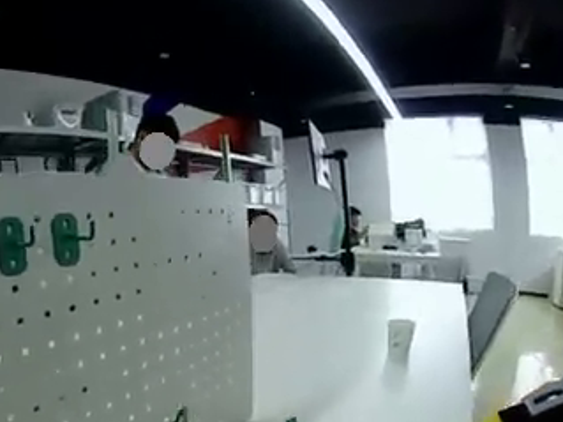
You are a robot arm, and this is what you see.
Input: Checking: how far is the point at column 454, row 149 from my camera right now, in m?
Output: About 5.53 m.
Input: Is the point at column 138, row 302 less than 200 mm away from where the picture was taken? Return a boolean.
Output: false
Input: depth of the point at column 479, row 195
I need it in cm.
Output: Somewhere near 536 cm.
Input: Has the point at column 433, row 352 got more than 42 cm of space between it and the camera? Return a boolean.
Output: true
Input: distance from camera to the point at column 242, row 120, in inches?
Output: 213 in from the camera.
